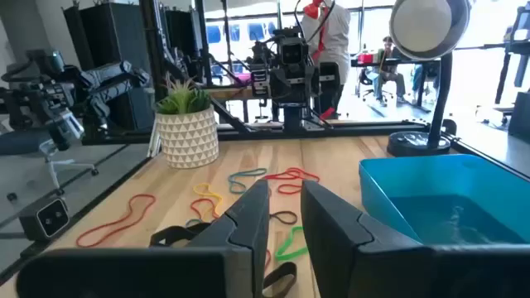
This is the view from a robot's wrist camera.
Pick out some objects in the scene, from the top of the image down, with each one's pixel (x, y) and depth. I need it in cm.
white round lamp: [421, 30]; 46.0 cm
office chair: [363, 79]; 465.8 cm
potted green plant: [186, 126]; 57.2 cm
office chair: [32, 140]; 224.3 cm
red rubber band: [291, 173]; 55.4 cm
blue rubber band: [233, 184]; 52.5 cm
blue plastic bin: [449, 199]; 42.6 cm
black rubber band: [168, 236]; 35.6 cm
green rubber band: [280, 255]; 33.5 cm
black rubber band: [287, 268]; 30.3 cm

